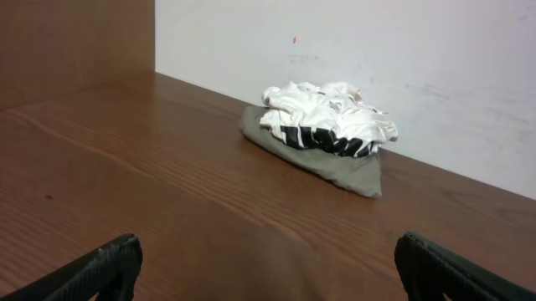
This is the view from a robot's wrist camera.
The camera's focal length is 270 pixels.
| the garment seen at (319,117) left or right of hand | right |
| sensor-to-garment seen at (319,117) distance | 43.8 cm |
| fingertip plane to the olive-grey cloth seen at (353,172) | 29.9 cm |
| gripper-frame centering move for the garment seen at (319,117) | right: 8.0 cm; down: 7.2 cm |
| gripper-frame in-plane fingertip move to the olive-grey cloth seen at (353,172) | right: 13.1 cm; down: 14.7 cm |
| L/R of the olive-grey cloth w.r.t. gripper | right |
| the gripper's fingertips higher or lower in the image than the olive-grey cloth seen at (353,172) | lower |
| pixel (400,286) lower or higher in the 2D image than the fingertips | lower |
